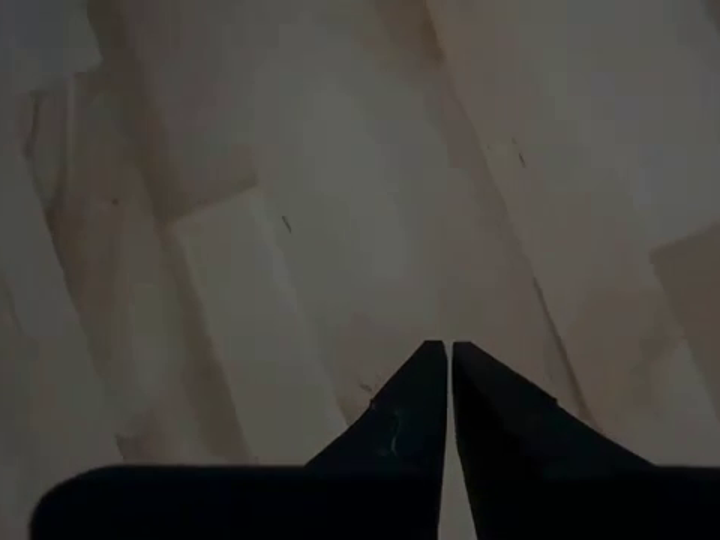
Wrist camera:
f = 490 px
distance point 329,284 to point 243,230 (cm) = 4.2
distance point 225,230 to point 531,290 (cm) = 12.7
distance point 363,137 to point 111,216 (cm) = 11.2
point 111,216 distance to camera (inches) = 8.4
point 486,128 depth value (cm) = 19.6
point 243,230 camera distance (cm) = 20.6
